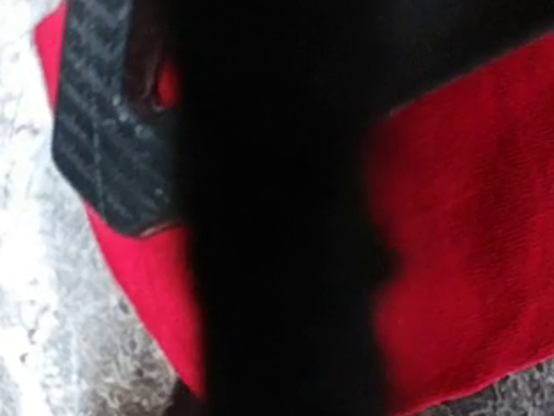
Estimate how far from the lens point [402, 370] is. A rough figure will do. Reply in plain English. 98 mm.
Estimate the distance that separates point [167, 333] and the sock at [537, 239]. A rough figure will do. Reply in plain English. Somewhere around 63 mm.
Need the camera-distance difference: point [503, 165] minus point [91, 151]. A rough figure will do. Reply in plain English. That's about 27 mm.
Determine the additional camera distance of point [2, 386] over point [101, 199]. A rough figure will do. Reply in plain English. 24 mm behind.
What distance separates the sock at [537, 239] from the camera? A rough figure will do. Reply in plain English. Around 98 mm.
How much distance separates the camera from point [167, 333]? A rough figure will do. Reply in plain English. It's about 90 mm away.
Determine whether point [105, 296] is located at a distance greater than 56 mm from the camera. Write 1 for yes and 0 for no. 1
Between point [503, 165] and point [2, 386], what's the distance? A rough figure will do. Reply in plain English. Somewhere around 93 mm.
